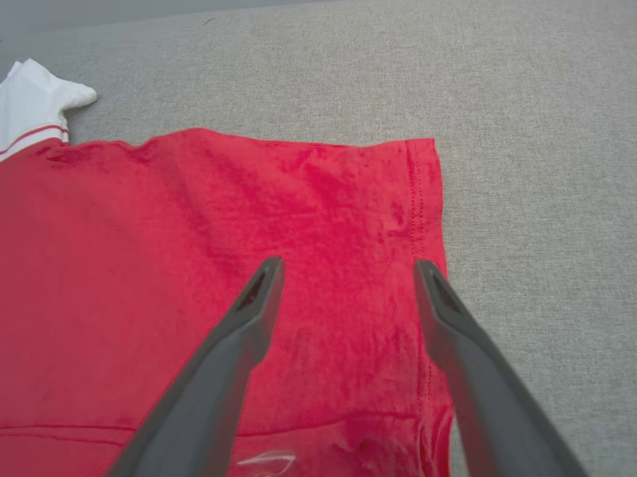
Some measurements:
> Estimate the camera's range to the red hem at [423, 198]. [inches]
7.2 in.
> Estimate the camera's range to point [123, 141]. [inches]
9.5 in.
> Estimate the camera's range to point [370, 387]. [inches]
6.2 in.
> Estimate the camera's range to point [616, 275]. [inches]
6.6 in.
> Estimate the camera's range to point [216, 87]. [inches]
10.4 in.
